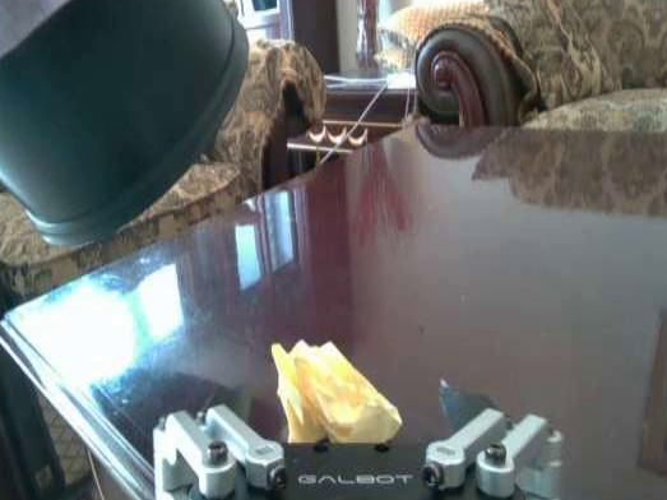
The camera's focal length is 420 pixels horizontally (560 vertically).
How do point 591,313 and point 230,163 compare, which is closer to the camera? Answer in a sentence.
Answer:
Comparing how far point 591,313 and point 230,163 are from the camera, the nearer is point 591,313.
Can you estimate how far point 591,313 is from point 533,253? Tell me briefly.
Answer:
Straight-line distance, point 533,253 to point 591,313: 96 mm.
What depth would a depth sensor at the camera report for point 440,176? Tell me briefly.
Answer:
The range from the camera to point 440,176 is 629 mm.
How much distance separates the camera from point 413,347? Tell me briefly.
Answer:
The depth of point 413,347 is 296 mm.
